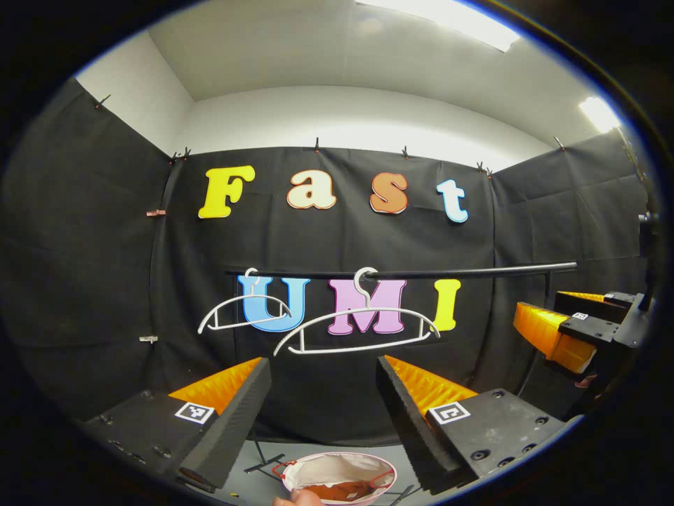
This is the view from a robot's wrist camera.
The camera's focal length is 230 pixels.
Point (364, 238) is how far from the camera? 107.7 centimeters
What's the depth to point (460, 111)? 141.3 centimeters
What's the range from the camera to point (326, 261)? 104.4 centimeters
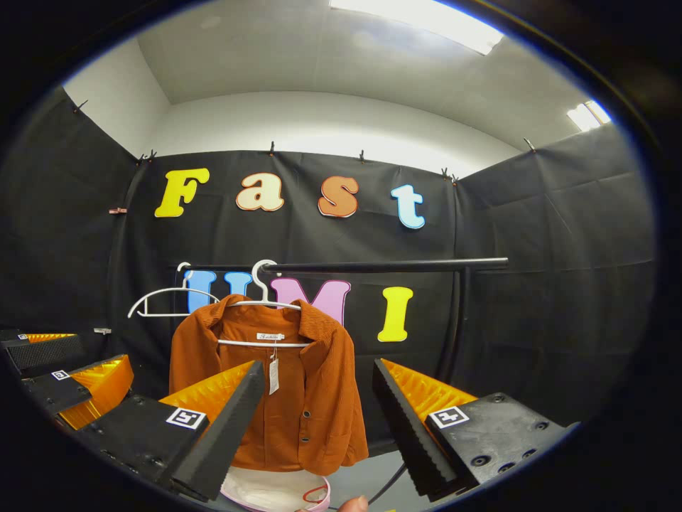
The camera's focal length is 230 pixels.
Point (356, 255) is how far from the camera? 105.6 centimeters
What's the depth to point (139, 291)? 76.2 centimeters
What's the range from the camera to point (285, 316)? 47.8 centimeters
